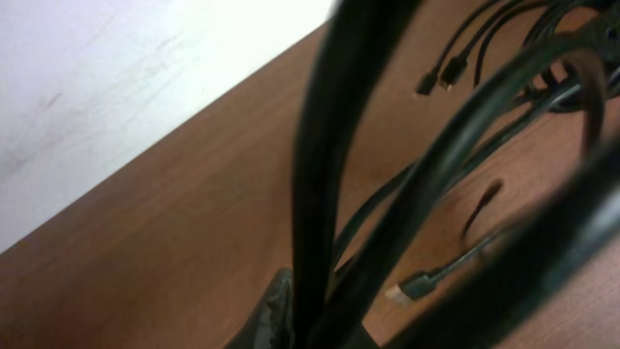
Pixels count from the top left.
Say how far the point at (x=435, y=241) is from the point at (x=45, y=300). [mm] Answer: 628mm
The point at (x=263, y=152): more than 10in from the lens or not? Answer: yes
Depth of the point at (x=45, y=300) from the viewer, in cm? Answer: 52.2cm
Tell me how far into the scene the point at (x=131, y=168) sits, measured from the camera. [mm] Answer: 605mm
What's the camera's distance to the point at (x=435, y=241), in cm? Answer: 39.3cm
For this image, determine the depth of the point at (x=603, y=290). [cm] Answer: 32.7cm
